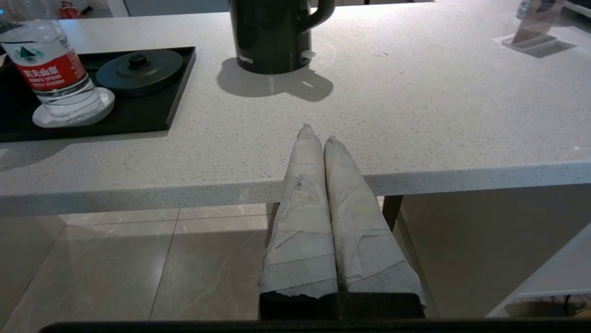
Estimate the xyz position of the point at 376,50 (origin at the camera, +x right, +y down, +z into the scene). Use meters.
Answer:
(0.138, -0.200, 0.508)

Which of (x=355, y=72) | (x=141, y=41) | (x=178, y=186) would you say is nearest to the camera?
(x=178, y=186)

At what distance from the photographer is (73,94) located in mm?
357

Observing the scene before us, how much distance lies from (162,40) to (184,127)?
0.302m

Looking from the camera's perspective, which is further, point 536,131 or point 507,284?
point 507,284

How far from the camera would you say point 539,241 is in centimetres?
54.4

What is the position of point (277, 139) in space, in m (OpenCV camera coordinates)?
(-0.023, -0.032, 0.355)

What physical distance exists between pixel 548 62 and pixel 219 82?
1.719ft

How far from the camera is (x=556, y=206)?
0.502 m

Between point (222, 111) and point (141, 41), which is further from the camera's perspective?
point (141, 41)

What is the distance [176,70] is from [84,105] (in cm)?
13.8

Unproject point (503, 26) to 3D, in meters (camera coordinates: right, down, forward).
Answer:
(0.404, -0.271, 0.564)

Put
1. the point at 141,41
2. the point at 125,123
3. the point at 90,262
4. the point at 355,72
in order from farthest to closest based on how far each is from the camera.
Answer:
the point at 90,262 > the point at 141,41 > the point at 355,72 > the point at 125,123

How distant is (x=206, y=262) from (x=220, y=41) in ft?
2.703

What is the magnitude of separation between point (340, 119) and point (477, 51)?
0.311 metres

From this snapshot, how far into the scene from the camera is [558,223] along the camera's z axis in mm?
502

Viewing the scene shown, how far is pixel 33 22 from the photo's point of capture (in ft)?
1.010

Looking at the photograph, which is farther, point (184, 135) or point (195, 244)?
point (195, 244)

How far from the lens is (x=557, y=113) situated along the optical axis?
0.373 m

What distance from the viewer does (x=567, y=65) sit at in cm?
45.2

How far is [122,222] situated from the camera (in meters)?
1.224

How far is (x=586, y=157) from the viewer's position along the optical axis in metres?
0.316

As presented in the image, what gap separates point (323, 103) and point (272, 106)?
69 millimetres
